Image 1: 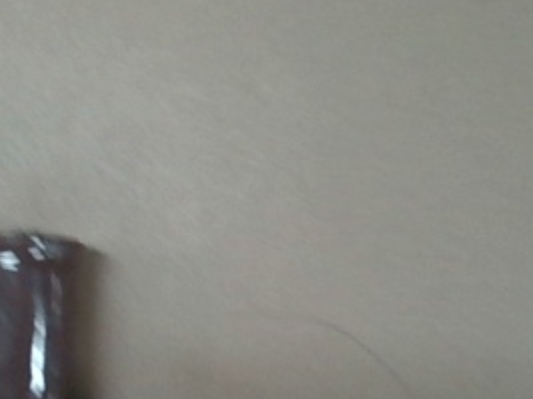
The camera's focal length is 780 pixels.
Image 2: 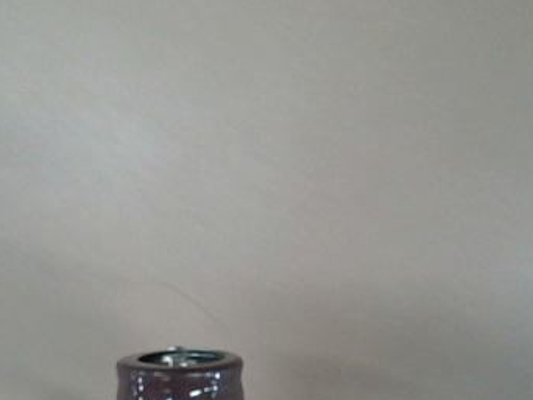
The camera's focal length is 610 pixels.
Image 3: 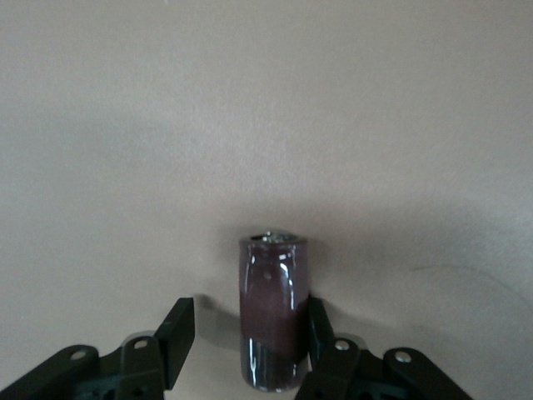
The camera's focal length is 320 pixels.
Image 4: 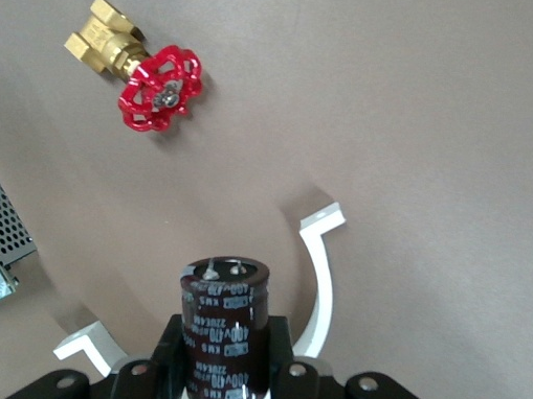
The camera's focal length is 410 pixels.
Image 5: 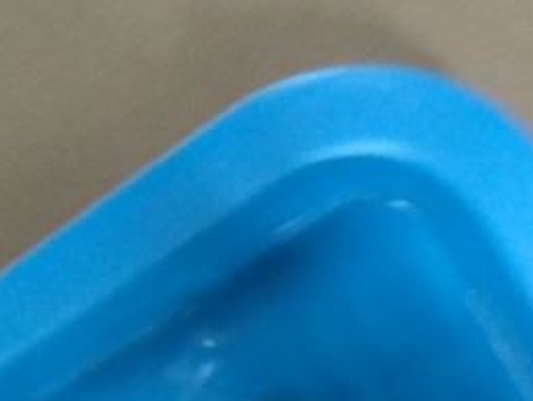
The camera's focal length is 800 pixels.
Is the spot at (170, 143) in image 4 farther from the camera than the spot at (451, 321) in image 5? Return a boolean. true
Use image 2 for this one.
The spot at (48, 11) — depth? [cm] about 26.2 centimeters
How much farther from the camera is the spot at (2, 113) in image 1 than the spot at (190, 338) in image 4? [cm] 9.1 centimeters
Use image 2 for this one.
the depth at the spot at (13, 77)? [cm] about 26.1 centimeters
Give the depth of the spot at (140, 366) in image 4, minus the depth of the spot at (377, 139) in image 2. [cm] -13.3 centimeters
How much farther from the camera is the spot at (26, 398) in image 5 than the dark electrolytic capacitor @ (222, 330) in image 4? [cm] 4.7 centimeters
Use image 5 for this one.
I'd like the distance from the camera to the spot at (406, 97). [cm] about 12.2 centimeters
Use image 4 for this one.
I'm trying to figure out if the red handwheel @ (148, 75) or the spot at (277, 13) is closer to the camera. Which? the red handwheel @ (148, 75)
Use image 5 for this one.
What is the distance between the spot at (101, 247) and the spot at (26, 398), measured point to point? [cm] about 5.7 centimeters
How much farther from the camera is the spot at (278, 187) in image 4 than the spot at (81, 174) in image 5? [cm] 8.1 centimeters
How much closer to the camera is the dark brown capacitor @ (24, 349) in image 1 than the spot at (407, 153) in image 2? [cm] 5.7 centimeters
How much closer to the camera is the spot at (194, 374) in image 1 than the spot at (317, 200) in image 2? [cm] 3.9 centimeters
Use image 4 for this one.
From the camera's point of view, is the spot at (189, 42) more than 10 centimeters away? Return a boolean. true
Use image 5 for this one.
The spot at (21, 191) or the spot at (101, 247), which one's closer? the spot at (101, 247)
